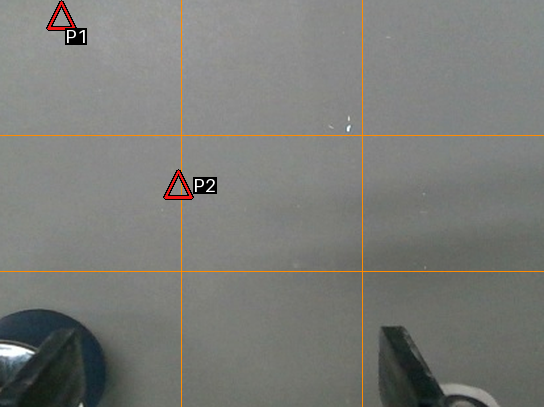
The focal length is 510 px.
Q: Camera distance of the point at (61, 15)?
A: It's roughly 518 mm from the lens.
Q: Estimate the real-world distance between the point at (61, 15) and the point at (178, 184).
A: ~217 mm
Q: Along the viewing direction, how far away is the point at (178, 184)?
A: Estimated at 563 mm.
